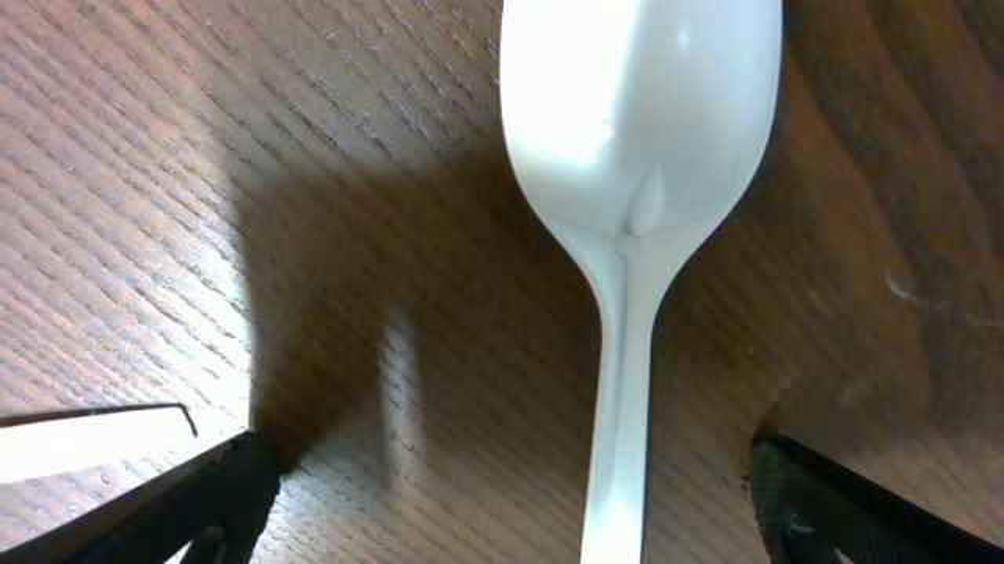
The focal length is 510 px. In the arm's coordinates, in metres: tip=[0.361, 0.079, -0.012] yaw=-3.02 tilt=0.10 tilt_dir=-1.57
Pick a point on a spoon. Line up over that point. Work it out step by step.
Spoon: pixel (639, 80)
Going straight down, the gripper lands at: (500, 460)
Gap right in the picture ≈ 0.018 m
Gap up in the picture ≈ 0.066 m
Picture right, in the arm's axes = (cos(yaw), sin(yaw)) = (cos(-3.02), sin(-3.02)) = (-0.993, -0.121)
Picture up, in the arm's axes = (-sin(yaw), cos(yaw)) = (0.121, -0.993)
Move = gap right × picture right + gap up × picture up = 0.018 × (-0.993, -0.121) + 0.066 × (0.121, -0.993) = (-0.010, -0.068) m
Goal = tip + move = (0.361, 0.079) + (-0.010, -0.068) = (0.351, 0.011) m
Length of the move = √((-0.010)² + (-0.068)²) = 0.069 m
Already lined up (within 0.02 m)? 0.069 ≥ 0.02, so no
